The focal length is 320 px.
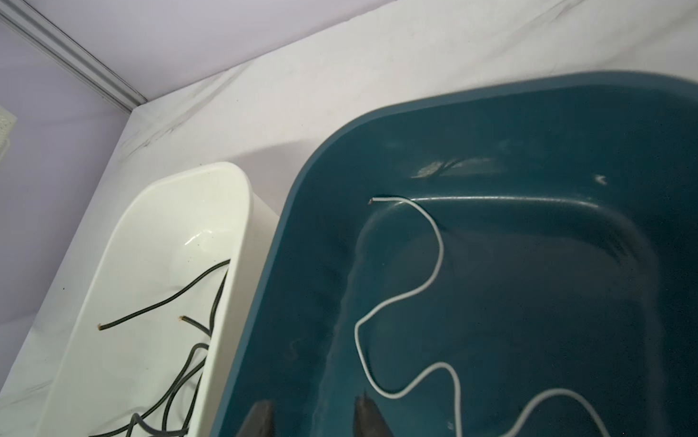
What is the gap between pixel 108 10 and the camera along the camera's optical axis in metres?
0.411

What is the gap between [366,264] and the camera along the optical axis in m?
0.200

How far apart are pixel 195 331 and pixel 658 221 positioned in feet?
0.917

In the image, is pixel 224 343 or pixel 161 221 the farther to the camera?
pixel 161 221

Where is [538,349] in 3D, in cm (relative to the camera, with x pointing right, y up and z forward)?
(8.1, -5.4, 14.9)

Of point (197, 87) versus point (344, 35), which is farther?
point (197, 87)

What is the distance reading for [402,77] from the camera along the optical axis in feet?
0.850

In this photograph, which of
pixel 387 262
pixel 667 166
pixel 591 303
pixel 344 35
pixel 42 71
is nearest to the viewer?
pixel 667 166

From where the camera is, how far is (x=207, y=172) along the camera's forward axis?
0.222 m

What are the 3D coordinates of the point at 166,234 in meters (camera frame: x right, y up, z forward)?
(-0.169, -0.014, 0.277)

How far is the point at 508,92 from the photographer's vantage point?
137 millimetres

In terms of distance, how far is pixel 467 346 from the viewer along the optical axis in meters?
0.161

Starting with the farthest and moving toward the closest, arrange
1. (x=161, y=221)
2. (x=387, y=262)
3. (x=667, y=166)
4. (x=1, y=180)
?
1. (x=1, y=180)
2. (x=161, y=221)
3. (x=387, y=262)
4. (x=667, y=166)

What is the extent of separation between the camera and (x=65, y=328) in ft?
1.164

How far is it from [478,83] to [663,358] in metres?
0.164

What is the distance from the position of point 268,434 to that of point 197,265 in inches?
9.11

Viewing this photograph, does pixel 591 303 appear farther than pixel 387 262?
No

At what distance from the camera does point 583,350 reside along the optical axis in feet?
0.469

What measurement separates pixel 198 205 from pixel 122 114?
0.458 m

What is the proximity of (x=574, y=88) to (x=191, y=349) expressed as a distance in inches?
10.33

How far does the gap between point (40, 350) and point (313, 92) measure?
1.505 feet

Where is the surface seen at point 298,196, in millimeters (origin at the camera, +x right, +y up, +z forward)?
(-27, 10, 166)

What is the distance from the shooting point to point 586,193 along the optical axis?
0.158 meters
